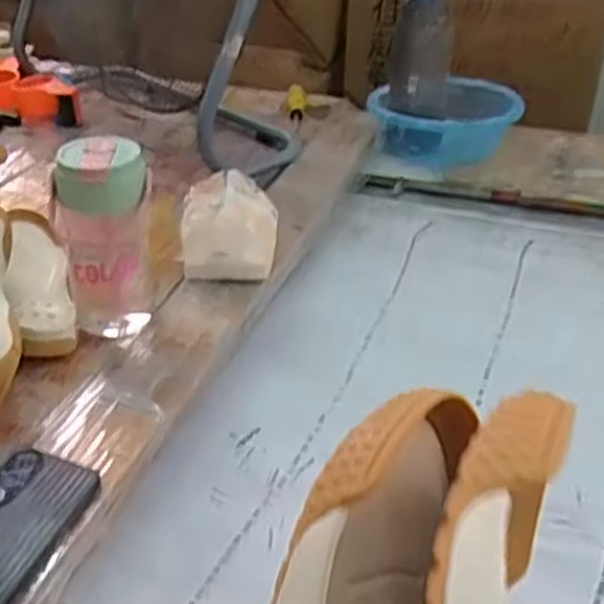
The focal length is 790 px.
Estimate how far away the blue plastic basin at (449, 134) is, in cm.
122.4
